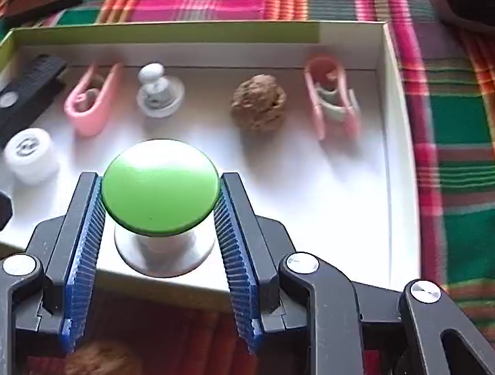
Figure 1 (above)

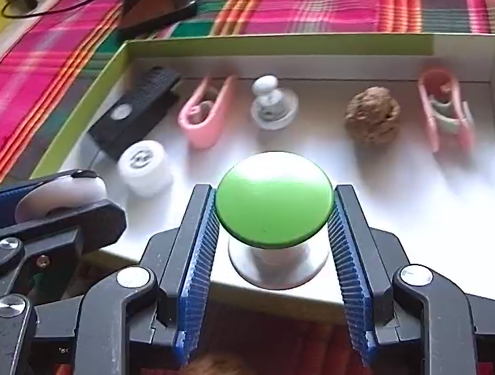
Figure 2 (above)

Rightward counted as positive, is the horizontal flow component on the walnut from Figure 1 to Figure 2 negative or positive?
positive
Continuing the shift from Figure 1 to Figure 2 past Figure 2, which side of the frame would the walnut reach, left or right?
right
